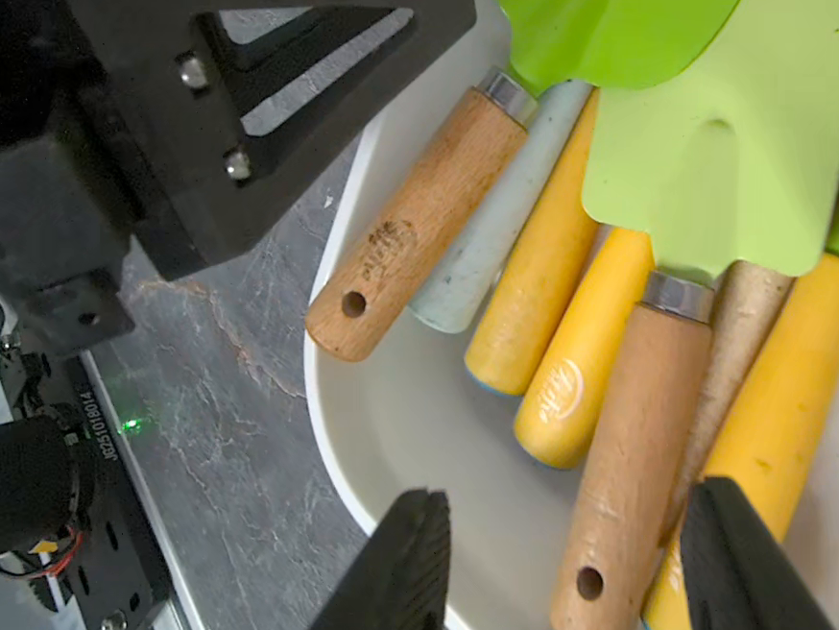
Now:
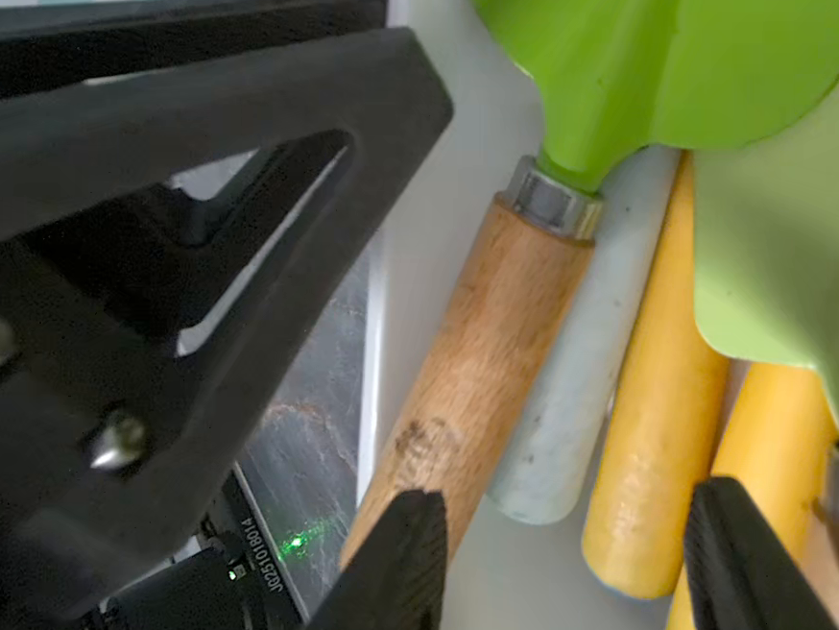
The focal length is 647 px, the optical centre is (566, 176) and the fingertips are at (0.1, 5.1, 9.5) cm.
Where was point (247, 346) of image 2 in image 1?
[314, 135]
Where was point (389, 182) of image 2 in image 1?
[431, 51]
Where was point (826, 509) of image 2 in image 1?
[644, 301]
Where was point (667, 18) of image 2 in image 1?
[603, 1]
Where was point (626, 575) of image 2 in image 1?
[496, 374]
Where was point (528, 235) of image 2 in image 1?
[493, 112]
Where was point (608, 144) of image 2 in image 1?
[552, 69]
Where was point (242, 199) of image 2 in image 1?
[285, 46]
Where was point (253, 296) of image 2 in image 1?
[328, 101]
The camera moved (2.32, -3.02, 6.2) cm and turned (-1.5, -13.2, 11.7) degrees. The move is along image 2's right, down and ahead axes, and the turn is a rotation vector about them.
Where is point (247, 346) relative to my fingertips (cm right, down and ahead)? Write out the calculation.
Same point in image 1: (314, 135)
Lens distortion: small
With the camera's turn undone = (314, 135) rotated by (1.5, 13.2, -11.7) degrees = (469, 155)
Shift in x = 469 - 247 = 222 px
Pixels from centre = 469 - 566 = -97 px
Depth = (focal length * move right - pixels from centre * move ahead) / shift = (647 * 2.32 - (-97) * 6.2) / 222 = (1501.04 - (-601.4)) / 222 = 2102.44 / 222 = 9.5 cm
Right of the camera ≈ -4.7 cm
Down from the camera ≈ 2.3 cm
Offset = (right, down, depth) - fingertips = (-4.7, 2.3, 9.5) - (0.1, 5.1, 9.5) = (-4.8, -2.8, 0.0) cm
Between the fingers? no
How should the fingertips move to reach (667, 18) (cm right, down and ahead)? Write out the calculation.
Same point in image 1: (603, 1)
Lens distortion: small, but non-square pixels can throw off triangulation
Depth ≈ 12.0 cm
Right of the camera ≈ 1.9 cm
Down from the camera ≈ -2.7 cm
Offset = (right, down, depth) - fingertips = (1.9, -2.7, 12.0) - (0.1, 5.1, 9.5) = (1.8, -7.8, 2.5) cm
Between the fingers? no
